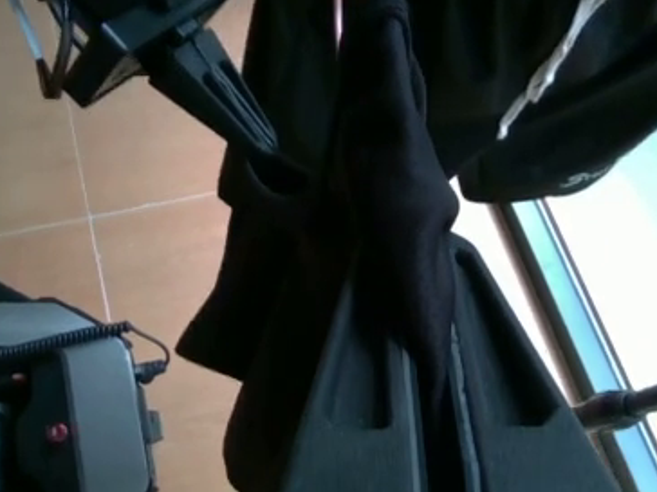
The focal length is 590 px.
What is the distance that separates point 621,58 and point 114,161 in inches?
47.73

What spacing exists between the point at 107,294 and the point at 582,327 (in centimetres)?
109.2

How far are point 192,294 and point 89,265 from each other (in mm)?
234

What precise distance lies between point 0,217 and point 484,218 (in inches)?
44.25

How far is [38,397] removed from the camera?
0.973 m

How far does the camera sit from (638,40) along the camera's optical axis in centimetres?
48.5

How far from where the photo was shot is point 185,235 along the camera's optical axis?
1.390 metres

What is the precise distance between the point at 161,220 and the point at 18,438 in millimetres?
581

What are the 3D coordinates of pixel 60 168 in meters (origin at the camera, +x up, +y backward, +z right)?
(0.180, -1.420, -0.625)

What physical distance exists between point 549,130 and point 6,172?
4.131 feet

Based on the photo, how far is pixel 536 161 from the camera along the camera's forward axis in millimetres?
644

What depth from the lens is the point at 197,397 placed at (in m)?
1.255

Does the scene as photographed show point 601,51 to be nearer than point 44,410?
Yes

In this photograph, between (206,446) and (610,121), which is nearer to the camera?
(610,121)

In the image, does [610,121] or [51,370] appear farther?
[51,370]

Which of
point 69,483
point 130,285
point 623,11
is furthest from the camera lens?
point 130,285

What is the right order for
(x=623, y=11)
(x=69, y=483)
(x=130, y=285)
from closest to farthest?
1. (x=623, y=11)
2. (x=69, y=483)
3. (x=130, y=285)

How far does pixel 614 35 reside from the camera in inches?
18.12

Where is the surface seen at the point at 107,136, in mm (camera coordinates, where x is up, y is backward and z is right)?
(265, -1470, -534)

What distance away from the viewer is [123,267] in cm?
134.2

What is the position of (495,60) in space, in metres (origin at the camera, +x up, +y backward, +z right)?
(0.145, -0.453, 0.131)

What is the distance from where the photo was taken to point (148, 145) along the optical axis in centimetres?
147.2

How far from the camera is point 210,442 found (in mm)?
1219
